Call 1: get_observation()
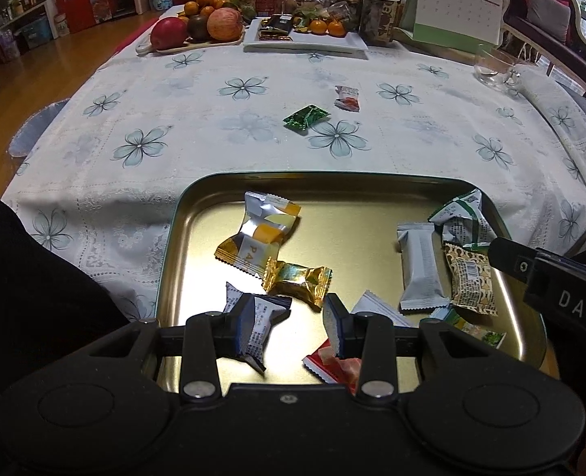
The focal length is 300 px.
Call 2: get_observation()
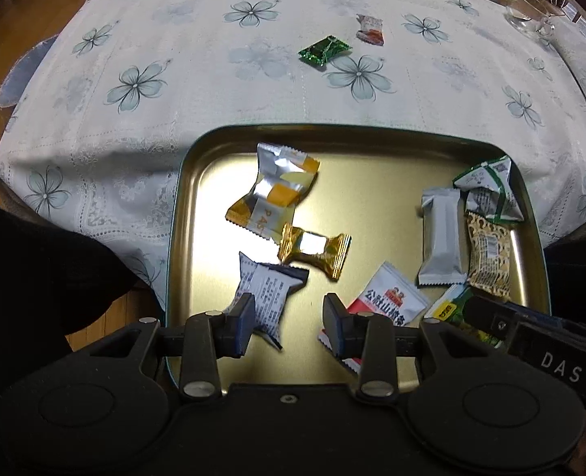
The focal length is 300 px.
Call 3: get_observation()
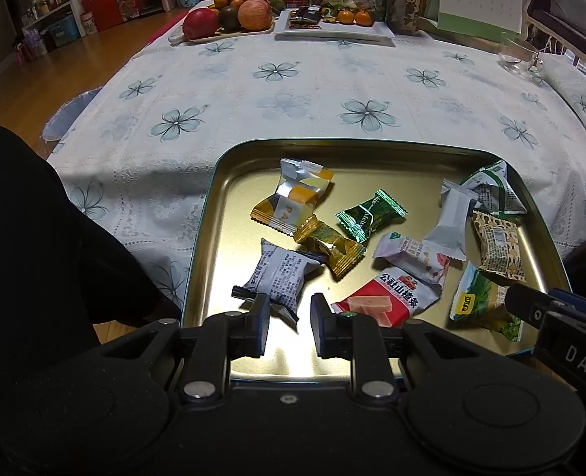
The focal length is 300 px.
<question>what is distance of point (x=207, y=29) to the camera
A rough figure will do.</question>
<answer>about 0.54 meters</answer>
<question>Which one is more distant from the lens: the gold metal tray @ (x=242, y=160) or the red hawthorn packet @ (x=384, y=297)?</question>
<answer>the gold metal tray</answer>
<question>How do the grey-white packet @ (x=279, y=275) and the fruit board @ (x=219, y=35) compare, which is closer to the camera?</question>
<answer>the grey-white packet</answer>
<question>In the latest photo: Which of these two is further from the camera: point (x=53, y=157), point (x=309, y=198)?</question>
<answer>point (x=53, y=157)</answer>
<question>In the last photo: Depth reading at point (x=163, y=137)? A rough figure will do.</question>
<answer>about 0.36 meters</answer>
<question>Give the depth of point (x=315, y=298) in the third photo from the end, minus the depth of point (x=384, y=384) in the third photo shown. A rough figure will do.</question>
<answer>0.17 meters</answer>
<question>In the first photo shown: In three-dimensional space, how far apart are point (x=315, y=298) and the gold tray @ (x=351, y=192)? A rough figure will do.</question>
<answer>about 0.12 meters</answer>
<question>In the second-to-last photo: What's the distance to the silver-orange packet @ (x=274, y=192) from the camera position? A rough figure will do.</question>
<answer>about 0.23 meters</answer>
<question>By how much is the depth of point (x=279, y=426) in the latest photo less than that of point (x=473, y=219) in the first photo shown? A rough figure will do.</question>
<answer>0.20 meters</answer>
